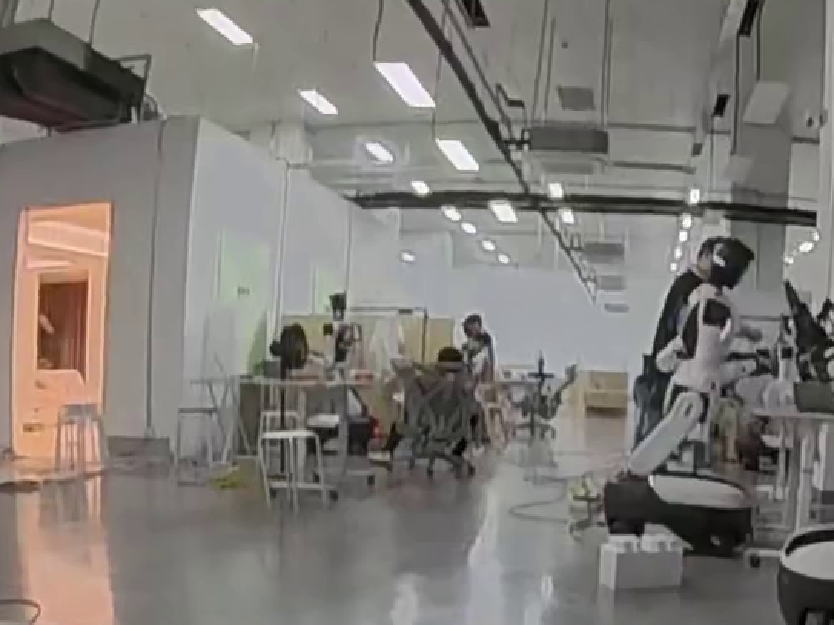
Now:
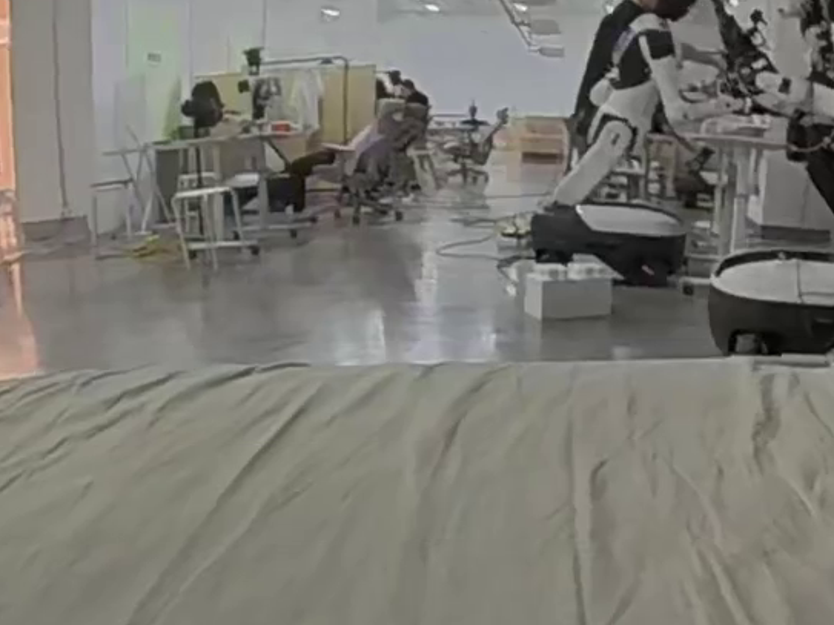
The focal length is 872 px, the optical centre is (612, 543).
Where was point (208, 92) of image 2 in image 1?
[295, 335]
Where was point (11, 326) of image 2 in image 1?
[89, 539]
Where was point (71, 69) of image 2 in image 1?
[164, 293]
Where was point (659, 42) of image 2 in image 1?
[715, 309]
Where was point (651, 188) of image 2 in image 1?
[716, 453]
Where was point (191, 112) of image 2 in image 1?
[277, 352]
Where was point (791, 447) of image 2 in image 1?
out of view
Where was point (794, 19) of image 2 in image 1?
out of view
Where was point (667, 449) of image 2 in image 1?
out of view
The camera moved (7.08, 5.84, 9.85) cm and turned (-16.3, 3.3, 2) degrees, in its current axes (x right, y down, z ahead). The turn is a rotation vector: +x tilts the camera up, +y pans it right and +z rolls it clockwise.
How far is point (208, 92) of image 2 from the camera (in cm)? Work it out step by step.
Match in image 1: (295, 335)
Lens distortion: too large to triangulate
Depth by eye ≈ 525.9 cm
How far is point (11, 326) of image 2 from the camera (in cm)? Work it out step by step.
Match in image 1: (89, 539)
Lens distortion: too large to triangulate
Depth by eye ≈ 366.2 cm
